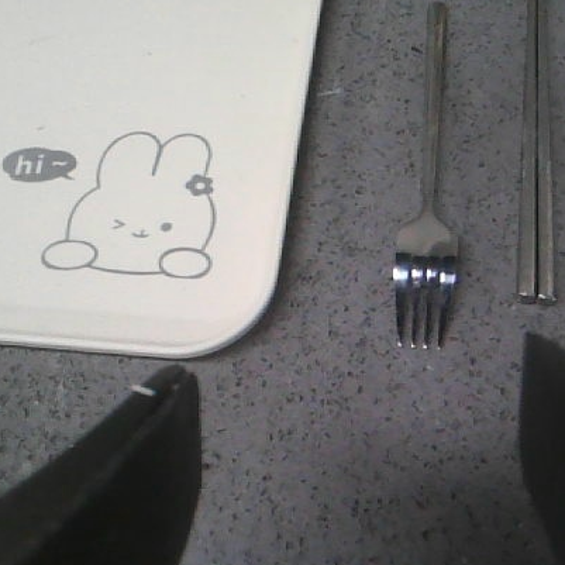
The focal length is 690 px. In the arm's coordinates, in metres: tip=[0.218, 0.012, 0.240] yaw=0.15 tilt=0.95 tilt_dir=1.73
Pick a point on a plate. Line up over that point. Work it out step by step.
Plate: at (109, 52)
Where the gripper would land: (374, 545)
Gap right in the picture: about -0.122 m
Gap up in the picture: about 0.219 m
Picture right, in the arm's axes = (cos(yaw), sin(yaw)) = (cos(0.15), sin(0.15)) = (0.989, 0.149)
Picture up, in the arm's axes = (-sin(yaw), cos(yaw)) = (-0.149, 0.989)
Move = gap right * picture right + gap up * picture up = -0.122 * (0.989, 0.149) + 0.219 * (-0.149, 0.989) = (-0.153, 0.198) m
New position = tip + move = (0.218, 0.012) + (-0.153, 0.198) = (0.065, 0.210) m
Distance to move = sqrt((-0.153)^2 + 0.198^2) = 0.250 m
Already lined up (within 0.02 m)? 0.250 >= 0.02, so no
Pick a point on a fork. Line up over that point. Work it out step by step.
Fork: at (426, 275)
Where the gripper would land: (374, 545)
Gap right in the picture: about 0.022 m
Gap up in the picture: about 0.094 m
Picture right, in the arm's axes = (cos(yaw), sin(yaw)) = (cos(0.15), sin(0.15)) = (0.989, 0.149)
Picture up, in the arm's axes = (-sin(yaw), cos(yaw)) = (-0.149, 0.989)
Move = gap right * picture right + gap up * picture up = 0.022 * (0.989, 0.149) + 0.094 * (-0.149, 0.989) = (0.008, 0.096) m
New position = tip + move = (0.218, 0.012) + (0.008, 0.096) = (0.226, 0.108) m
Distance to move = sqrt(0.008^2 + 0.096^2) = 0.096 m
Already lined up (within 0.02 m)? 0.096 >= 0.02, so no
